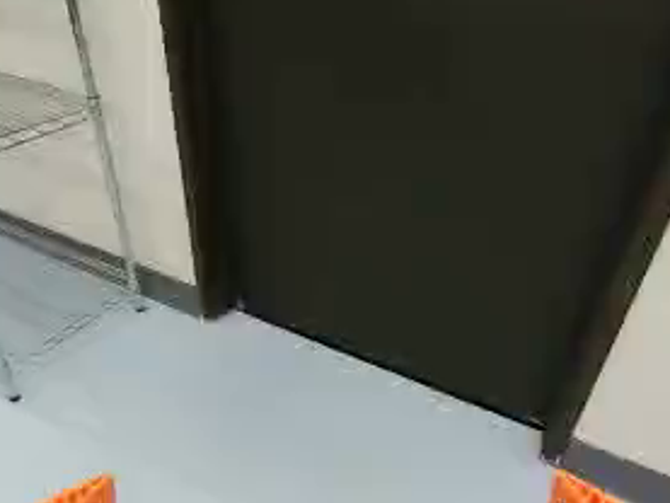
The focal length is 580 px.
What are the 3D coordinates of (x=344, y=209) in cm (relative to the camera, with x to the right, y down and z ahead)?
(1.7, -7.8, 121.5)

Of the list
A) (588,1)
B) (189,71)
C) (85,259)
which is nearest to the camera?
(588,1)

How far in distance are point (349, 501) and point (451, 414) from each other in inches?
12.57

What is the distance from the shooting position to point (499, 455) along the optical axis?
1113 millimetres

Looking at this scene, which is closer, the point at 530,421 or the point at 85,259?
the point at 530,421

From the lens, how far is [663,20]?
2.756ft

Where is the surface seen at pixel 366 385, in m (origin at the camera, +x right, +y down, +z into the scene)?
(0.069, 0.305, 1.277)

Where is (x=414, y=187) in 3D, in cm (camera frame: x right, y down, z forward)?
(14.5, -11.0, 111.4)

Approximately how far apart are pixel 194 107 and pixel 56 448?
2.409 ft

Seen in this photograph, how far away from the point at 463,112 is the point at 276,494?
29.16 inches

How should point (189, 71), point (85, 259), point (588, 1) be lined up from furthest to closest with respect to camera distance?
point (85, 259) → point (189, 71) → point (588, 1)

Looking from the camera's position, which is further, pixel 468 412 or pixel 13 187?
pixel 13 187

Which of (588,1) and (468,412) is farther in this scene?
(468,412)

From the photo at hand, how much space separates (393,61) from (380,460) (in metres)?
0.719

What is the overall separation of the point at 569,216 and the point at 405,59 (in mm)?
373

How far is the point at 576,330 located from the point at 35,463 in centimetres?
105.5

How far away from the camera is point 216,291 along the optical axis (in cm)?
145.6

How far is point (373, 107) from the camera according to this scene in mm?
1092

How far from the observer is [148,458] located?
3.509 ft

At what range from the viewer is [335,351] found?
1.378 meters

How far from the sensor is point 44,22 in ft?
4.269

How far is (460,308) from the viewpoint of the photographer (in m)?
1.167

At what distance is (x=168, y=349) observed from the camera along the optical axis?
4.465 ft
